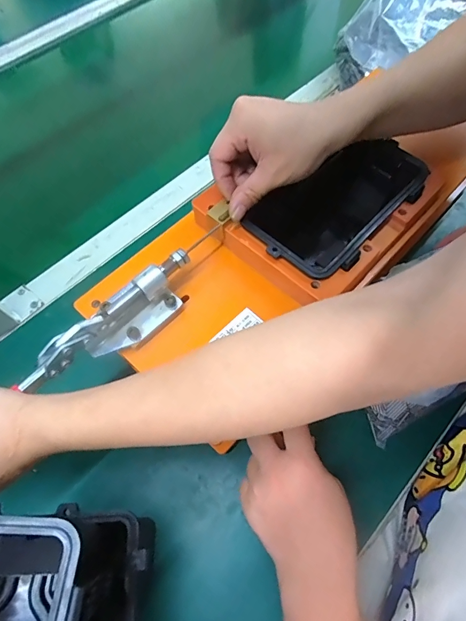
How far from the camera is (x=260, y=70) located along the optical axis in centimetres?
184.0

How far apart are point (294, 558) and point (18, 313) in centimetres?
37.2

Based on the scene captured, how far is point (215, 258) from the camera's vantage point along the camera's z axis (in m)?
0.349

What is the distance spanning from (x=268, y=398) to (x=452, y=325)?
0.285ft

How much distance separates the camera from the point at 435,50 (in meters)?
0.320

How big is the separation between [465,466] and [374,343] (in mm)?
200

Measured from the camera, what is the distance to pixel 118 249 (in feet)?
1.508

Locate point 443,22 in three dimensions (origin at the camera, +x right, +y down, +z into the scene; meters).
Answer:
(0.273, -0.368, 0.480)

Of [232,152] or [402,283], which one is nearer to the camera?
[402,283]

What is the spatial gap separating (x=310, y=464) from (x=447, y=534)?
0.348 ft

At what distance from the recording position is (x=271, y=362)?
172mm

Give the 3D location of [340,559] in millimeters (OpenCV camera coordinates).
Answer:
(76, 176, 242)

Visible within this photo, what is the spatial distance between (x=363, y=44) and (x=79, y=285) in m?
0.490

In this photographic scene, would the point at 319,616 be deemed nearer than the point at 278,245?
Yes

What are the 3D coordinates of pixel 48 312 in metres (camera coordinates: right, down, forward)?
(-0.202, 0.005, 0.424)

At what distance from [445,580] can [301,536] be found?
9.6 centimetres

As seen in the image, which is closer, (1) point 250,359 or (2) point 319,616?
(1) point 250,359

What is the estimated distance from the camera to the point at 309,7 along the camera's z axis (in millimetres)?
1434

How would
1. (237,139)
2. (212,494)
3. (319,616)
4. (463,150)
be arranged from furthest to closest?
(463,150)
(212,494)
(237,139)
(319,616)

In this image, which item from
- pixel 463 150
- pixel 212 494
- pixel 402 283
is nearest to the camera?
pixel 402 283

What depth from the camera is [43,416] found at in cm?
23.2

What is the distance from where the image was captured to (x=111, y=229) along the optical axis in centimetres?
47.8

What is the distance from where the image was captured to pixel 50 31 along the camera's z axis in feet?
2.211
